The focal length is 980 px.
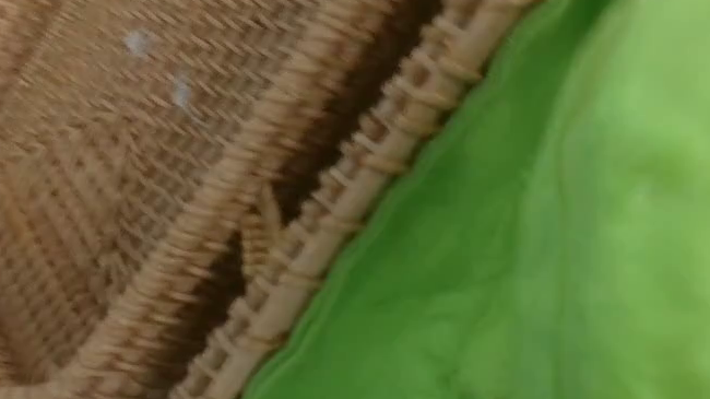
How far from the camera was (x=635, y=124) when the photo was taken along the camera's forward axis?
0.341ft

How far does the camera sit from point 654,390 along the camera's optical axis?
0.096 m

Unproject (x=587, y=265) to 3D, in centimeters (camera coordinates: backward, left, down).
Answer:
(-10.3, -2.4, 0.7)

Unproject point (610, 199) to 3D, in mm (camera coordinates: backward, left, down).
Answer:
(-103, -26, 0)

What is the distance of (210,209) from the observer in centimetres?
21.8

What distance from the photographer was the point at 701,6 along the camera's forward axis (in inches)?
4.35

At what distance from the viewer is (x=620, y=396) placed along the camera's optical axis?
0.318 feet

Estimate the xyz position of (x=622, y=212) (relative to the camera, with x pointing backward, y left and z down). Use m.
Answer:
(-0.101, -0.027, 0.001)

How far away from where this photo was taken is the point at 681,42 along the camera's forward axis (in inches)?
4.24

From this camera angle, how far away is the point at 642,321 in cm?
9.8

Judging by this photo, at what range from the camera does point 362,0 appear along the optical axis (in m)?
0.208

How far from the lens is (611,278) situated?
0.329 ft
